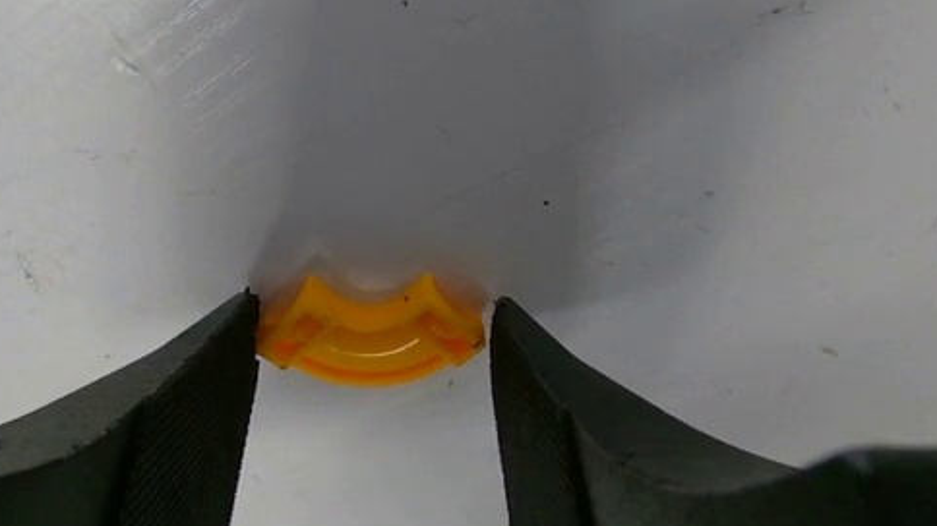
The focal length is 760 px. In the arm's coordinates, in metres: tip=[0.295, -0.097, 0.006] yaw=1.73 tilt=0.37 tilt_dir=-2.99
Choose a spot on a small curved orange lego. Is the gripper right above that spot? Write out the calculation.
Small curved orange lego: pixel (370, 347)
Spot straight below the gripper: (371, 309)
Error right in the picture ≈ -0.001 m
Error up in the picture ≈ -0.006 m
Picture right, in the arm's axes = (cos(yaw), sin(yaw)) = (cos(1.73), sin(1.73)) = (-0.159, 0.987)
Picture up, in the arm's axes = (-sin(yaw), cos(yaw)) = (-0.987, -0.159)
Move = error right × picture right + error up × picture up = -0.001 × (-0.159, 0.987) + (-0.006) × (-0.987, -0.159) = (0.006, 0.000) m
Goal = tip + move = (0.295, -0.097) + (0.006, 0.000) = (0.301, -0.097) m
Length of the move = √(0.006² + 0.000²) = 0.006 m
Lined up (within 0.02 m)? 0.006 < 0.02, so yes
